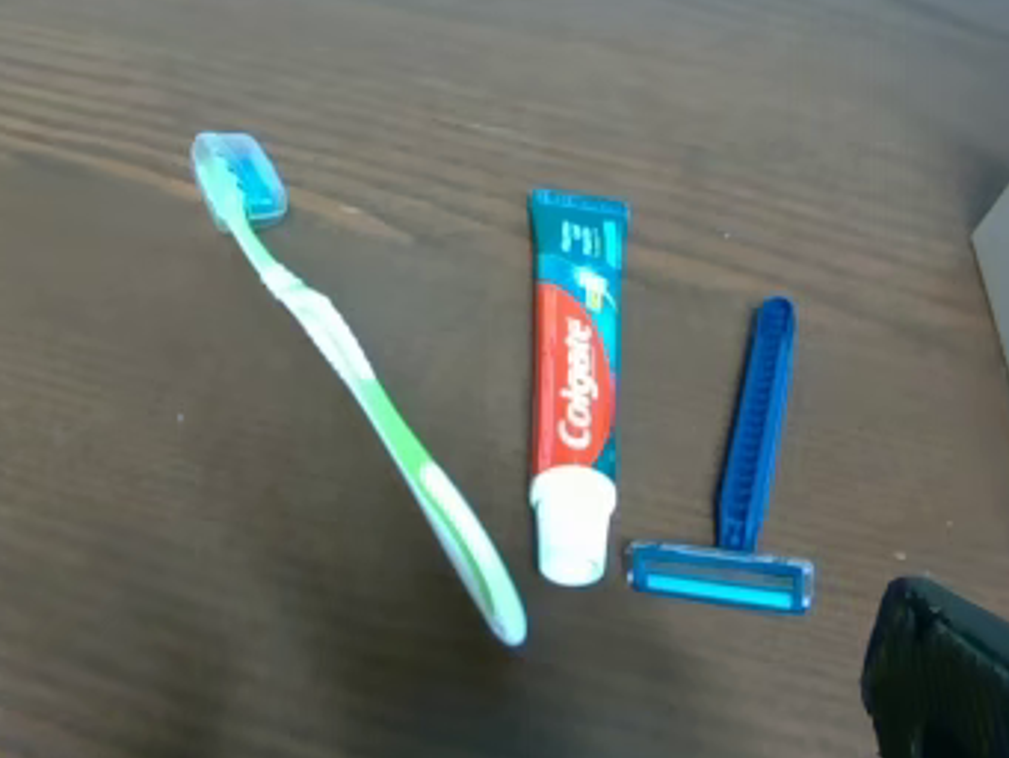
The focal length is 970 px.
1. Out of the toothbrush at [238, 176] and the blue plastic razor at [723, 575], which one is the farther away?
I'd go with the toothbrush.
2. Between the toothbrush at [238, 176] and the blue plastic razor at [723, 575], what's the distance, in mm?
190mm or so.
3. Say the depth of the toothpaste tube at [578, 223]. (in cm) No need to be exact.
32cm.
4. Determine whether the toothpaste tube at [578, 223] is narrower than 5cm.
Yes.
